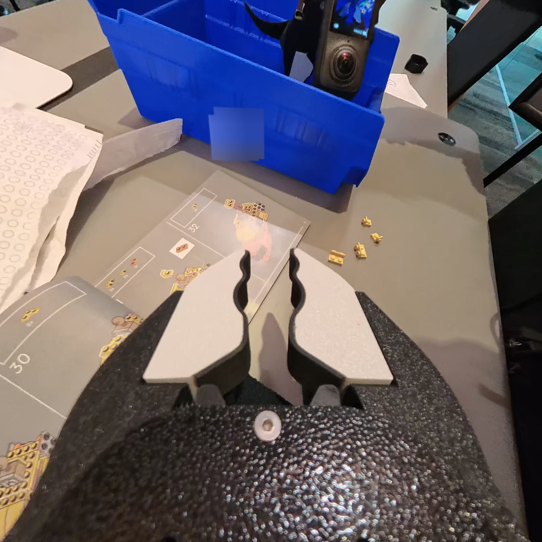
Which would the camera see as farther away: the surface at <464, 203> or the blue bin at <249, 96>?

the surface at <464, 203>

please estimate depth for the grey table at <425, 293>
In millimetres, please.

approximately 248 millimeters

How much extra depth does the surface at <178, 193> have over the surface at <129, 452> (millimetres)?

approximately 202 millimeters

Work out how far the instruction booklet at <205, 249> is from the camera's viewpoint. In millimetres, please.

approximately 220 millimeters

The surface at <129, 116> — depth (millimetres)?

approximately 285 millimeters

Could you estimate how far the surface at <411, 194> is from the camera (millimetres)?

approximately 319 millimeters

